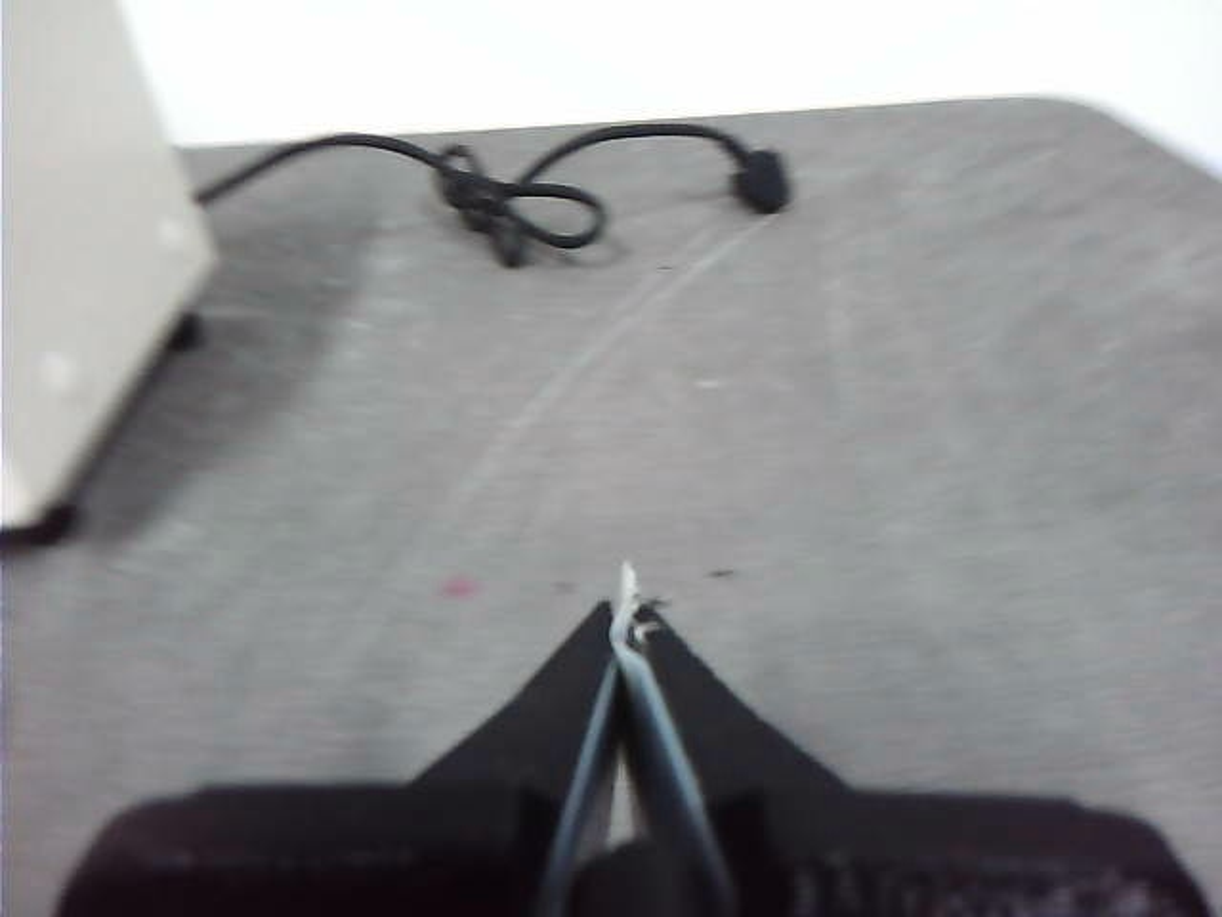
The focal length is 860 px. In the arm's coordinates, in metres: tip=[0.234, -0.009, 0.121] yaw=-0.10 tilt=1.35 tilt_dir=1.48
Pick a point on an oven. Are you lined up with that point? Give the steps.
Oven: pixel (86, 247)
Where the gripper would land if it went straight down: below the picture
Gap right in the picture ≈ -0.201 m
Gap up in the picture ≈ 0.225 m
Picture right, in the arm's axes = (cos(yaw), sin(yaw)) = (cos(-0.10), sin(-0.10)) = (0.995, -0.100)
Picture up, in the arm's axes = (-sin(yaw), cos(yaw)) = (0.100, 0.995)
Move = gap right × picture right + gap up × picture up = -0.201 × (0.995, -0.100) + 0.225 × (0.100, 0.995) = (-0.177, 0.244) m
New position = tip + move = (0.234, -0.009) + (-0.177, 0.244) = (0.057, 0.235) m
Distance to move = √((-0.177)² + 0.244²) = 0.301 m
Lined up (within 0.02 m)? 0.301 ≥ 0.02, so no
